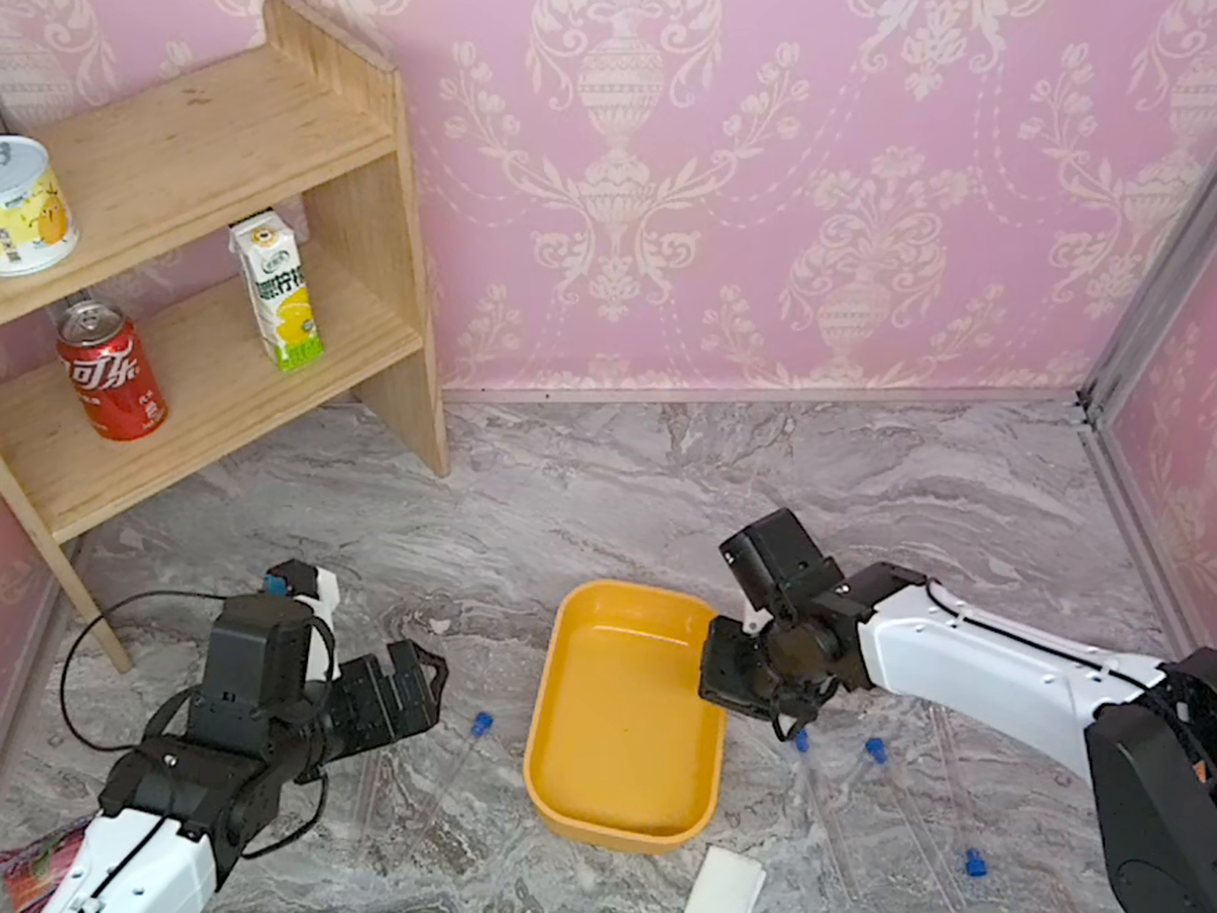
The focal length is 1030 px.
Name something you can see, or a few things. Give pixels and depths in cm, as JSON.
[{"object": "test tube", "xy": [876, 747], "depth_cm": 95.2}, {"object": "white wiping cloth", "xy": [727, 890], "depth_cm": 86.3}, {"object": "yellow white tin can", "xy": [4, 196], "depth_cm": 67.2}, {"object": "red cola can", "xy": [101, 346], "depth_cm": 82.1}, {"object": "wooden two-tier shelf", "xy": [102, 297], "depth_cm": 115.6}, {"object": "green white juice carton", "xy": [267, 249], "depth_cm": 86.7}]
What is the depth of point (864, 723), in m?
0.967
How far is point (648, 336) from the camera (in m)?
1.198
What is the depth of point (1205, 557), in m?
1.088
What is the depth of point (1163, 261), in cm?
109.8
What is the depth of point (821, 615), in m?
0.686
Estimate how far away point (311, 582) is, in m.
0.762
